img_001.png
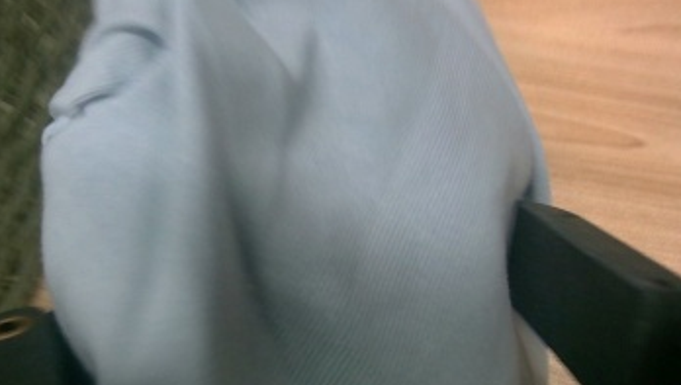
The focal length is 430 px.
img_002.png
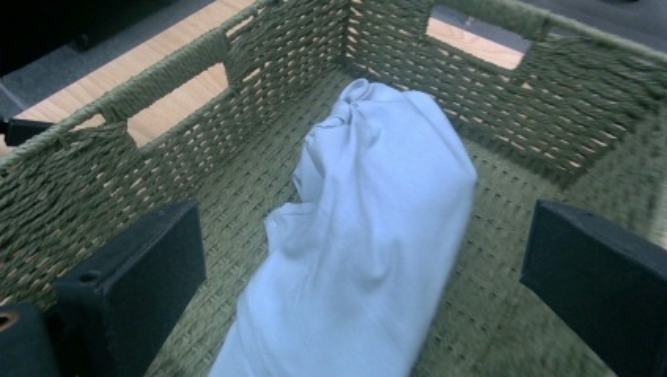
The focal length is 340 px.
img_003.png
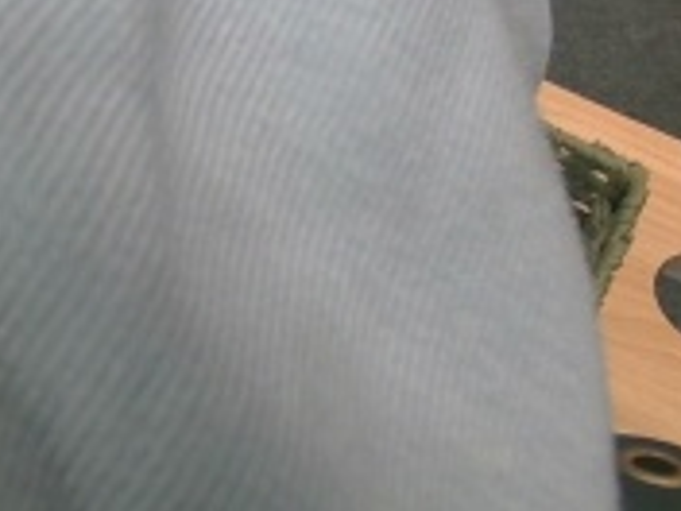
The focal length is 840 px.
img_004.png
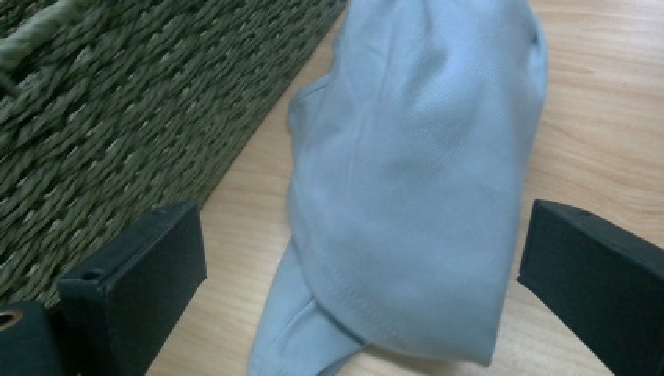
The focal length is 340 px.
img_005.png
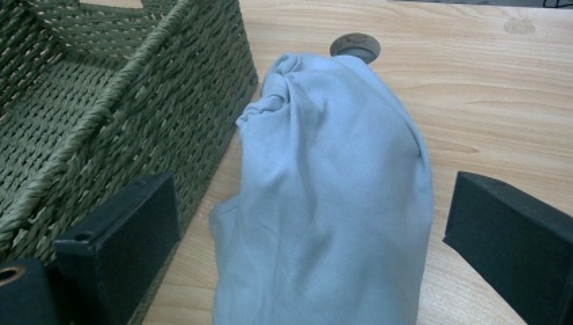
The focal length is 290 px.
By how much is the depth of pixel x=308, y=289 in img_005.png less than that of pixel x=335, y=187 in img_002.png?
58 mm
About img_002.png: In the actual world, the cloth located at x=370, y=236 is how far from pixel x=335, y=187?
32 mm
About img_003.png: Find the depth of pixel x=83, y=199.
56 mm
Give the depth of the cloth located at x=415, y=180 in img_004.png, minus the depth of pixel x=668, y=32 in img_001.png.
-39 mm
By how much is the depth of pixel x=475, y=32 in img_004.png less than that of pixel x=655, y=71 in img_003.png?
1226 mm
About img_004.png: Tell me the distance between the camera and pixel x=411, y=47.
137 mm
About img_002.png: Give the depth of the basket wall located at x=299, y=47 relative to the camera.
295 mm
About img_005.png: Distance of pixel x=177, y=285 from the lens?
205 mm
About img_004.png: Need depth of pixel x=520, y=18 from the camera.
173 mm
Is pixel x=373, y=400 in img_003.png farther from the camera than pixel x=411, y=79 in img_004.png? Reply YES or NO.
NO
